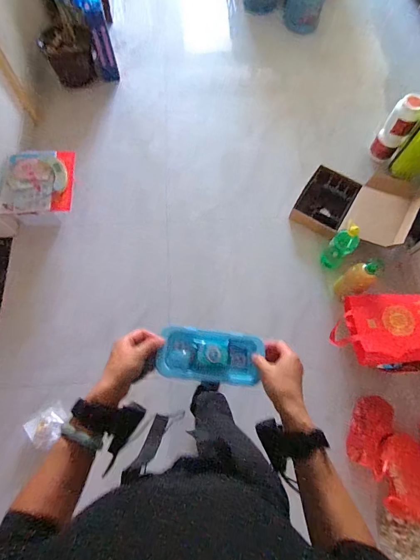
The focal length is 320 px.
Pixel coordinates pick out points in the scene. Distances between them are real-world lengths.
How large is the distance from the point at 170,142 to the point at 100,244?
2.509 ft

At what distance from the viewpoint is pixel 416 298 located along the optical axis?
4.088 ft

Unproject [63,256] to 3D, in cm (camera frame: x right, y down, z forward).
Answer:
(-68.8, -10.8, 150.8)

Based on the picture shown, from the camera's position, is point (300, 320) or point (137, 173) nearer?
point (300, 320)

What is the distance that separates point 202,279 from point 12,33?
167.9 cm

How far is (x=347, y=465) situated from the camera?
1391 mm

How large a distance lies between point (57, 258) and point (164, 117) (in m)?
1.09

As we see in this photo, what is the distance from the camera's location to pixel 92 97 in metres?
2.02

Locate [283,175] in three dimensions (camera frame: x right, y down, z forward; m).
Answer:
(0.404, -0.573, 1.768)

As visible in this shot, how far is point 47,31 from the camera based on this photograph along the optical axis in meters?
1.77

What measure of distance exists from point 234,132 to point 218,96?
439mm

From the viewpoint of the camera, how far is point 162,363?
20.89 inches

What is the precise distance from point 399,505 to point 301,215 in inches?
50.04

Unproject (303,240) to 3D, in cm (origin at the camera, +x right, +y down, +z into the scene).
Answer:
(48.4, -20.4, 166.8)

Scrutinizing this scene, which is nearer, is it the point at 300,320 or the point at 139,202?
the point at 300,320

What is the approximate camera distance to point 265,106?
2156mm

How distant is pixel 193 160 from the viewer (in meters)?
1.87

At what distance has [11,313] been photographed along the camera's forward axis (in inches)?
55.45

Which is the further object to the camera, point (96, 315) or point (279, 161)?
point (279, 161)

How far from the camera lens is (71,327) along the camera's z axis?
1.50m

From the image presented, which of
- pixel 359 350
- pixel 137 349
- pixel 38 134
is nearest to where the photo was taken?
pixel 137 349

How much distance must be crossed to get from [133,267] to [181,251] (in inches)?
10.68

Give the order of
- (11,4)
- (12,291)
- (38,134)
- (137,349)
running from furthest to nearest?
(38,134) → (11,4) → (12,291) → (137,349)
